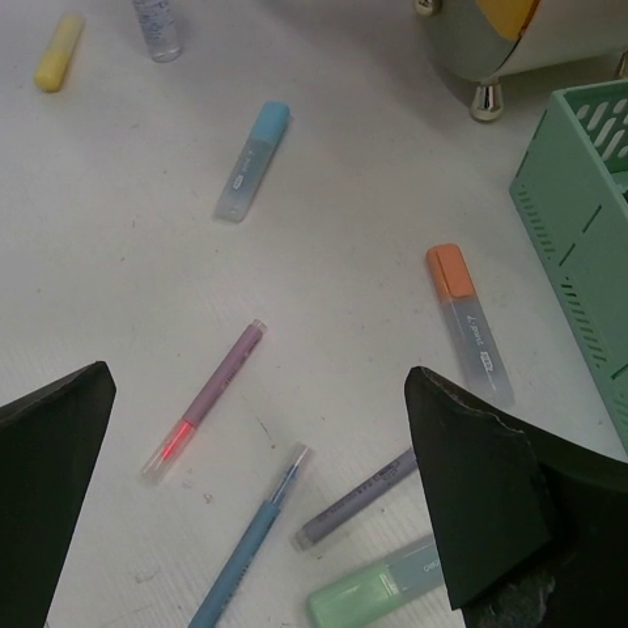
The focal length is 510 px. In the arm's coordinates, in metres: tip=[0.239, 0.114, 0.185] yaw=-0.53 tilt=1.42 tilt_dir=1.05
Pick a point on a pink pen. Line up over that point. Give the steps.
Pink pen: at (207, 397)
Going straight down, the gripper lands at: (285, 496)
Error right in the image: about -0.049 m
Error up in the image: about 0.060 m
Image right, in the arm's axes = (cos(yaw), sin(yaw)) = (cos(-0.53), sin(-0.53)) = (0.863, -0.506)
Image up, in the arm's axes = (-sin(yaw), cos(yaw)) = (0.506, 0.863)
Move = error right * image right + error up * image up = -0.049 * (0.863, -0.506) + 0.060 * (0.506, 0.863) = (-0.012, 0.077) m
Goal = tip + move = (0.239, 0.114) + (-0.012, 0.077) = (0.227, 0.191) m
Length of the move = sqrt((-0.012)^2 + 0.077^2) = 0.078 m
Lined up before moving (within 0.02 m)? 0.078 >= 0.02, so no
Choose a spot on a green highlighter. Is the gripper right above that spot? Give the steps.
Green highlighter: at (377, 589)
Going straight down, the gripper lands at: (285, 496)
Error right in the image: about 0.047 m
Error up in the image: about -0.049 m
Image right, in the arm's axes = (cos(yaw), sin(yaw)) = (cos(-0.53), sin(-0.53)) = (0.863, -0.506)
Image up, in the arm's axes = (-sin(yaw), cos(yaw)) = (0.506, 0.863)
Move = error right * image right + error up * image up = 0.047 * (0.863, -0.506) + (-0.049) * (0.506, 0.863) = (0.016, -0.066) m
Goal = tip + move = (0.239, 0.114) + (0.016, -0.066) = (0.255, 0.048) m
Length of the move = sqrt(0.016^2 + (-0.066)^2) = 0.068 m
Lined up (within 0.02 m)? 0.068 >= 0.02, so no
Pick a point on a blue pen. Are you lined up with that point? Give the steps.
Blue pen: at (253, 537)
Going straight down, the gripper lands at: (285, 496)
Error right in the image: about -0.017 m
Error up in the image: about -0.022 m
Image right, in the arm's axes = (cos(yaw), sin(yaw)) = (cos(-0.53), sin(-0.53)) = (0.863, -0.506)
Image up, in the arm's axes = (-sin(yaw), cos(yaw)) = (0.506, 0.863)
Move = error right * image right + error up * image up = -0.017 * (0.863, -0.506) + (-0.022) * (0.506, 0.863) = (-0.026, -0.010) m
Goal = tip + move = (0.239, 0.114) + (-0.026, -0.010) = (0.213, 0.104) m
Length of the move = sqrt((-0.026)^2 + (-0.010)^2) = 0.028 m
Lined up (within 0.02 m)? 0.028 >= 0.02, so no
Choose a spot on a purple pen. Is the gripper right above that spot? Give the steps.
Purple pen: at (357, 497)
Going straight down, the gripper lands at: (285, 496)
Error right in the image: about 0.040 m
Error up in the image: about -0.002 m
Image right, in the arm's axes = (cos(yaw), sin(yaw)) = (cos(-0.53), sin(-0.53)) = (0.863, -0.506)
Image up, in the arm's axes = (-sin(yaw), cos(yaw)) = (0.506, 0.863)
Move = error right * image right + error up * image up = 0.040 * (0.863, -0.506) + (-0.002) * (0.506, 0.863) = (0.034, -0.022) m
Goal = tip + move = (0.239, 0.114) + (0.034, -0.022) = (0.273, 0.092) m
Length of the move = sqrt(0.034^2 + (-0.022)^2) = 0.040 m
Lined up (within 0.02 m)? 0.040 >= 0.02, so no
